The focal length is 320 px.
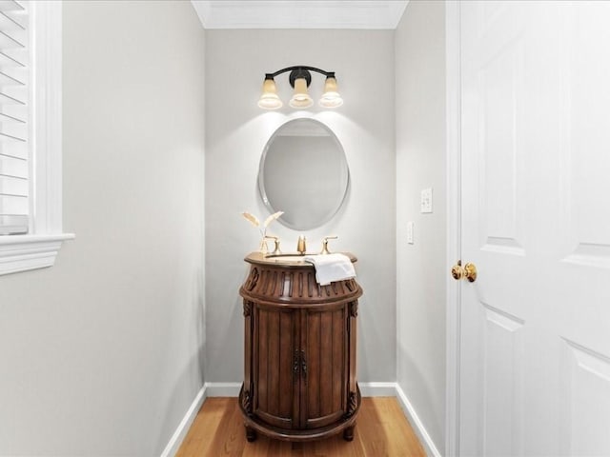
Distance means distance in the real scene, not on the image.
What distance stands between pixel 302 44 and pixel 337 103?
1.66 feet

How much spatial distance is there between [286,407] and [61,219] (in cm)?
126

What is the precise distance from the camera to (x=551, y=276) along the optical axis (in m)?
0.86

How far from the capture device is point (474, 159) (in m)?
1.22

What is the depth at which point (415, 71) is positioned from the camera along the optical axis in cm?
175

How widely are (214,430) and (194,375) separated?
32 cm

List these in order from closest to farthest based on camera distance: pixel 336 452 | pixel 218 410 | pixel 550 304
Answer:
pixel 550 304 → pixel 336 452 → pixel 218 410

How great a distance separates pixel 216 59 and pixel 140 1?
2.78 feet

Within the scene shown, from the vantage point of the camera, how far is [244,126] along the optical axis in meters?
2.08

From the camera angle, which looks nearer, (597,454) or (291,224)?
(597,454)

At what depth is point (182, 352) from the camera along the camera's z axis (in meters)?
1.70

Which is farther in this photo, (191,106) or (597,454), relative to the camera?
(191,106)

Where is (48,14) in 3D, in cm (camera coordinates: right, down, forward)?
(-62, -52, 78)

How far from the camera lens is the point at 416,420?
1.73m

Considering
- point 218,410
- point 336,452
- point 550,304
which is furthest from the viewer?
point 218,410

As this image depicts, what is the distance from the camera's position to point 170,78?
153 cm

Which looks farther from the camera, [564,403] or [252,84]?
[252,84]

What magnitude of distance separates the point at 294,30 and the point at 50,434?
2260mm

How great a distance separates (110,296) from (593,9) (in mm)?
1519

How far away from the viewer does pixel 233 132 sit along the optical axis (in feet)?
6.83

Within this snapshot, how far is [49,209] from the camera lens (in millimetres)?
789

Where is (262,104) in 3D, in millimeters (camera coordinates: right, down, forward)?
(-256, -750, 1942)

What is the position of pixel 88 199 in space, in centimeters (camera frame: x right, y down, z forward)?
(-64, -9, 95)
